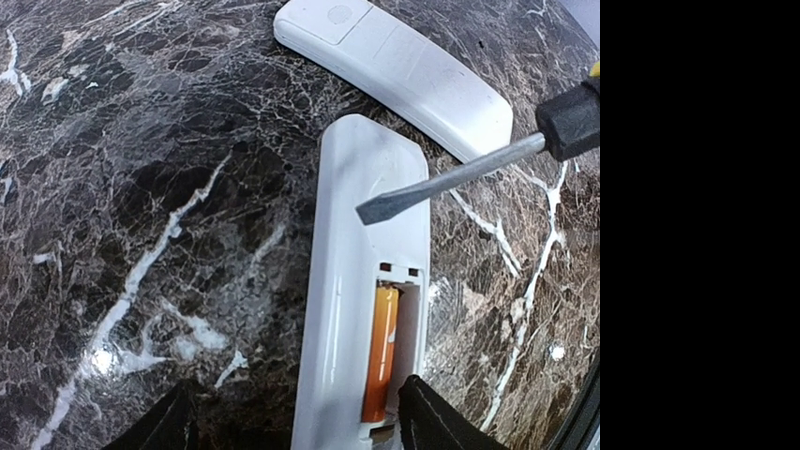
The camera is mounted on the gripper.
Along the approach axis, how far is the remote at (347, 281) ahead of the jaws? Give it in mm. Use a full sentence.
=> Projected onto the approach axis, the distance from the fingertips to the remote at (347, 281) comes to 17 millimeters.
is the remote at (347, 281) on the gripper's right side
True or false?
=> true
